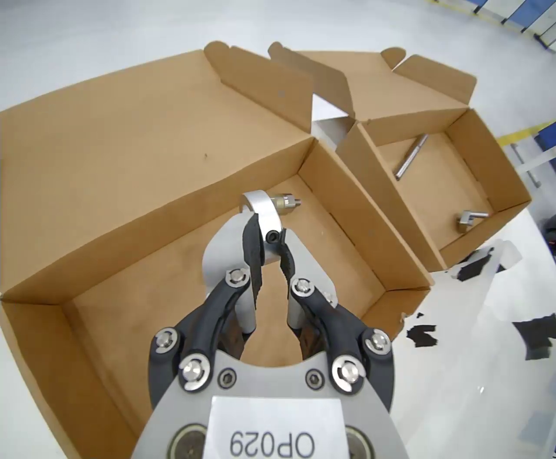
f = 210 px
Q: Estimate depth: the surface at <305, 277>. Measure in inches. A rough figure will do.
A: 4 inches
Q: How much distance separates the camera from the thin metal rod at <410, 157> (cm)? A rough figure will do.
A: 35 centimetres
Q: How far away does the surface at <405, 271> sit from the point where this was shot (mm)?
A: 232 millimetres
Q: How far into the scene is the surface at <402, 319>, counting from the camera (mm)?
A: 200 millimetres
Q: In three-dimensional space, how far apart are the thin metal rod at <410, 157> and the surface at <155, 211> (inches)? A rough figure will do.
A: 16 inches
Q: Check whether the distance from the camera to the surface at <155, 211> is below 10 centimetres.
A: Nope
